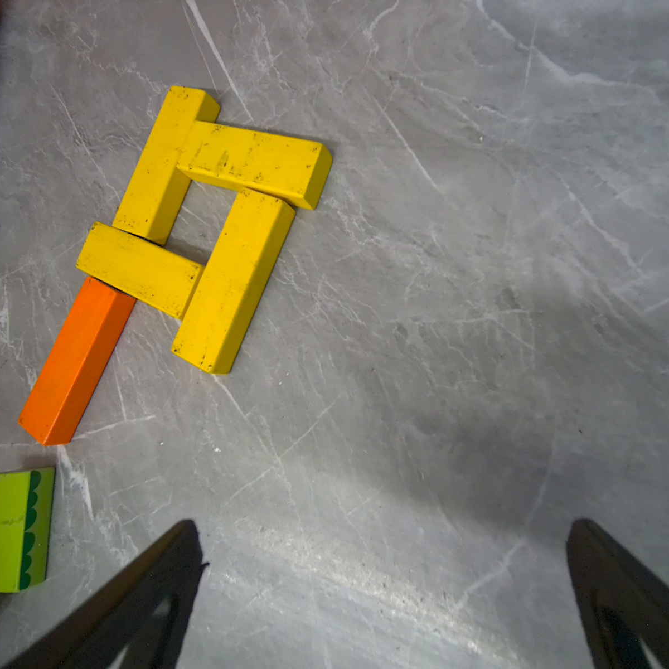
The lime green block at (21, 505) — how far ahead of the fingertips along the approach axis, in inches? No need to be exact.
3 in

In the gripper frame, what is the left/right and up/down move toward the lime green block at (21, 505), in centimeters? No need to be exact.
20 cm left / 9 cm down

